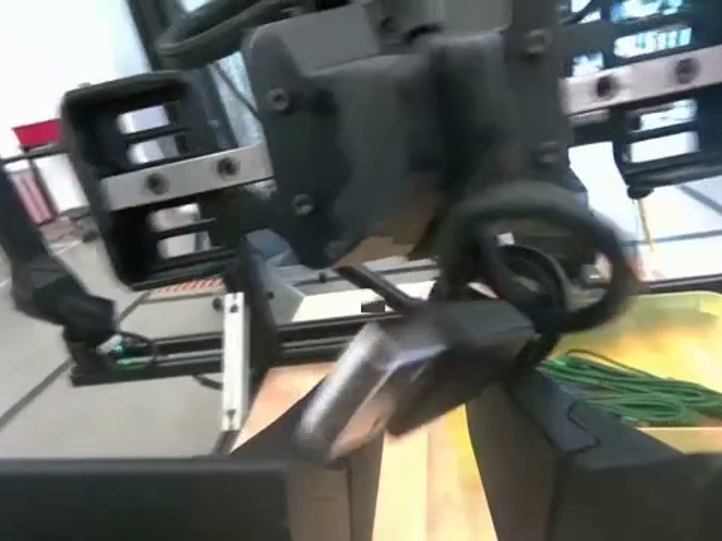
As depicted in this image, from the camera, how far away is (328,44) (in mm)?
108

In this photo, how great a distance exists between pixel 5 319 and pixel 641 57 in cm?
418.1

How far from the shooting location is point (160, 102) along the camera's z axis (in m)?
0.139

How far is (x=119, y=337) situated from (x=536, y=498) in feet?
2.386

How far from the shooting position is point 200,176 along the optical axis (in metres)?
0.132

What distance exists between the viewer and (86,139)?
0.136 metres

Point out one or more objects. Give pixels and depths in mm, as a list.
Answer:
- silver-tipped plug [355, 394]: 65 mm

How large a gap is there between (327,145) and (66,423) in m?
2.452

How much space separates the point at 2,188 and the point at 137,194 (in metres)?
0.600

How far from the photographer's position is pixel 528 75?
0.354 feet

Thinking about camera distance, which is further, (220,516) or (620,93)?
(620,93)

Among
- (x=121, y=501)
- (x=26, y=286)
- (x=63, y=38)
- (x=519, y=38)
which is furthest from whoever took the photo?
(x=63, y=38)

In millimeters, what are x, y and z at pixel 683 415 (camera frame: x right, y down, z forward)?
(247, 111, 360)

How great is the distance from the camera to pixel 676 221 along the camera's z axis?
268.6 centimetres

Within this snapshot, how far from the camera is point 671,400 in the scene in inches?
14.70

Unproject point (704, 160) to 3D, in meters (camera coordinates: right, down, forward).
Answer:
(0.096, -0.031, 0.132)

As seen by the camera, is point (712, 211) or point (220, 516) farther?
point (712, 211)

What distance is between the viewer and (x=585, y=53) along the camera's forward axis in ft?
0.414
